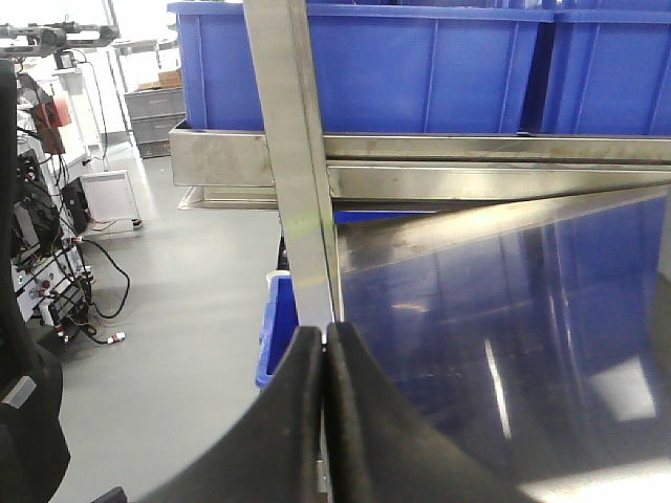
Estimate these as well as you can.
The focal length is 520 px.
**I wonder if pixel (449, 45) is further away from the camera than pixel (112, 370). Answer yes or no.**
No

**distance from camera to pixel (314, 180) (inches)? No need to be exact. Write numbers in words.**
Twenty-four inches

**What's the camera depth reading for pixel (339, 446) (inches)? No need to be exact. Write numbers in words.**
Three inches

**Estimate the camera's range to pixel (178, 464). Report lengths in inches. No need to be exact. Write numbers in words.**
Fifty-five inches

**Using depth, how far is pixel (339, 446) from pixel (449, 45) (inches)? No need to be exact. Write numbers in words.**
Twenty-six inches

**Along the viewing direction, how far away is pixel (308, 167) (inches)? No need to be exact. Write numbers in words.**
Twenty-four inches

